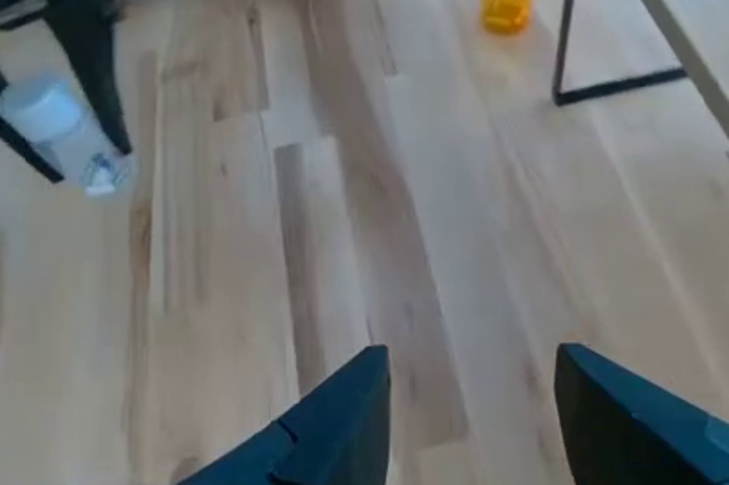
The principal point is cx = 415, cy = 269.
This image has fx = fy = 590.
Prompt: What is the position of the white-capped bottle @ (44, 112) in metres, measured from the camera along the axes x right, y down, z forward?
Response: -0.179, -0.073, 0.271

